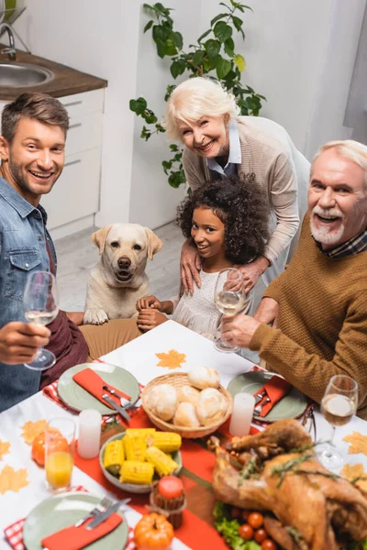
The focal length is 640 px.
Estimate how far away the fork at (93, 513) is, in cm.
134.5
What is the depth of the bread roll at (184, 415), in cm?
156.4
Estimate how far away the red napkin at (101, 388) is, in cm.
173.7
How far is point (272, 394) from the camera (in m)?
1.784
